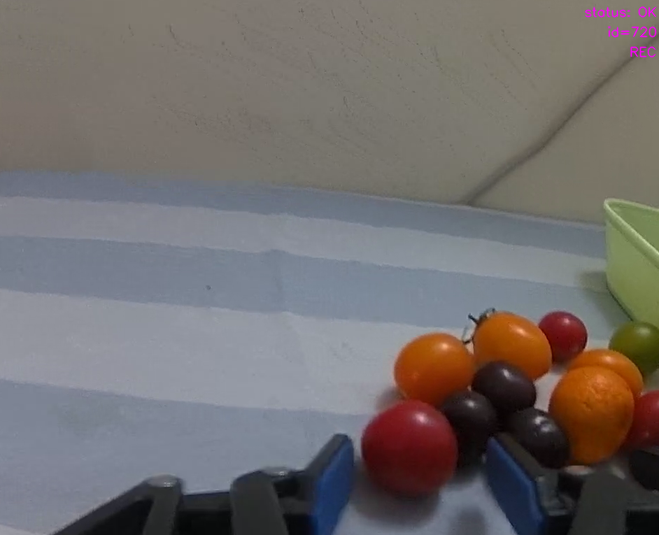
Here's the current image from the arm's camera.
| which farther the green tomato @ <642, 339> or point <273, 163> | point <273, 163> |
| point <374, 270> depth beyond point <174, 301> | 5.4 cm |
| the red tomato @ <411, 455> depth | 15.0 cm |
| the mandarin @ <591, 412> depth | 16.4 cm |
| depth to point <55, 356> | 19.5 cm |
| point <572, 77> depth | 38.5 cm |
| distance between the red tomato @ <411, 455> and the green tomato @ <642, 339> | 15.3 cm |
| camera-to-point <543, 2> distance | 35.1 cm |
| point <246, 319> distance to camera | 23.5 cm |
